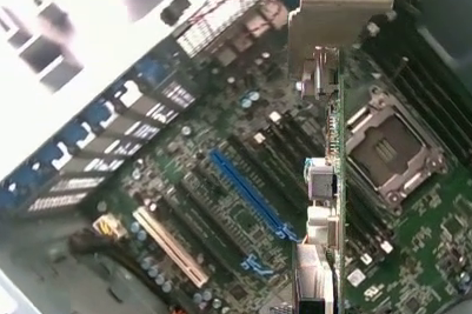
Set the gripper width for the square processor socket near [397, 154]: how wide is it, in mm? about 85 mm
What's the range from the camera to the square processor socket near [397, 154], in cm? about 41 cm
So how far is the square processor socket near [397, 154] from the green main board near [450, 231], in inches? about 3 in
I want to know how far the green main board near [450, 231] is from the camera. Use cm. about 42 cm
